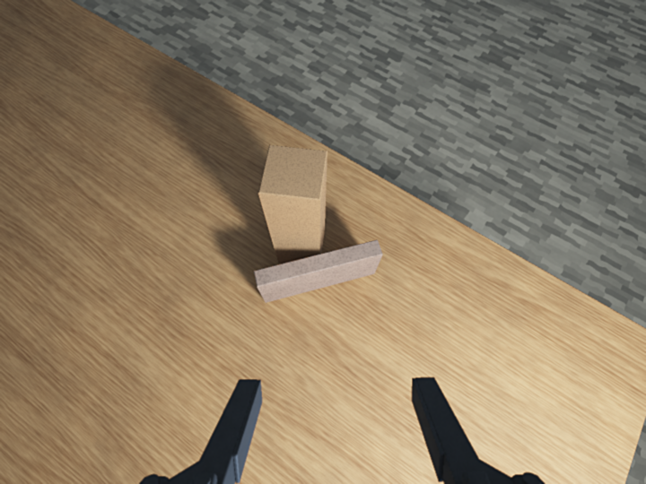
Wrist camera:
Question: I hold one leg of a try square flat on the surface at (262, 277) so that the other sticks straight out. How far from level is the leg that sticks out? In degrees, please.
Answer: 90

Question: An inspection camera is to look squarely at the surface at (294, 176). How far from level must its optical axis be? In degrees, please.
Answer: 90

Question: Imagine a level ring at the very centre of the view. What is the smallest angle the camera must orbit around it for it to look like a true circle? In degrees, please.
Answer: 23

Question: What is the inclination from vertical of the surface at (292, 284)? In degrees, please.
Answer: 0

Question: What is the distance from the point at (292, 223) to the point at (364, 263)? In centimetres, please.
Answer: 10.0

